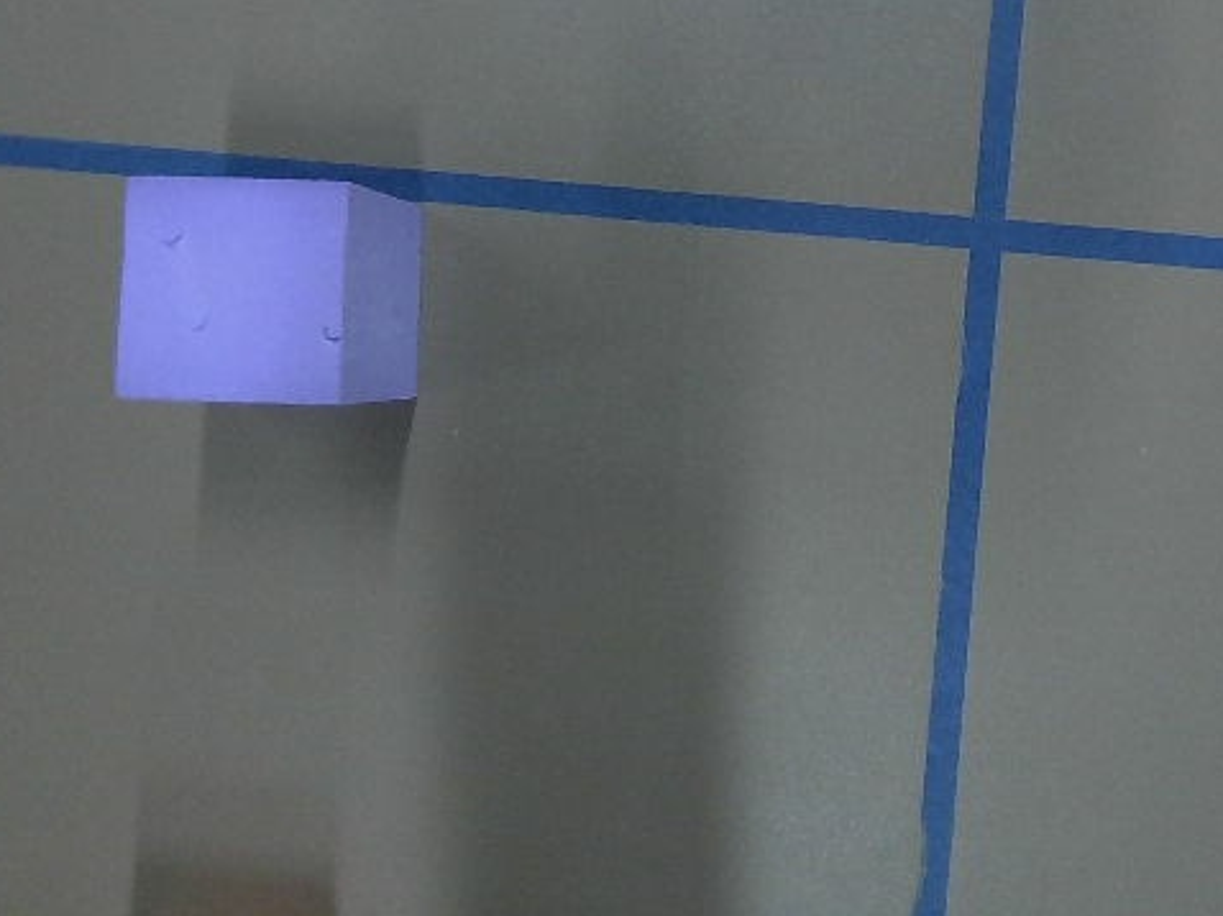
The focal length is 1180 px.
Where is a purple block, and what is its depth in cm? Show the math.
Position in the image: (264, 290)
Edges: (124, 286), (418, 297)
Span in the image = √((418 - 124)² + (297 - 286)²) = 294 px
Physical span ≈ 8.0 cm
Distance = focal length · physical span / span in the image = 1180 · 8.0 / 294 = 32.1 cm
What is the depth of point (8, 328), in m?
0.377
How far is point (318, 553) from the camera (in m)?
0.372
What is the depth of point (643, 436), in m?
0.372
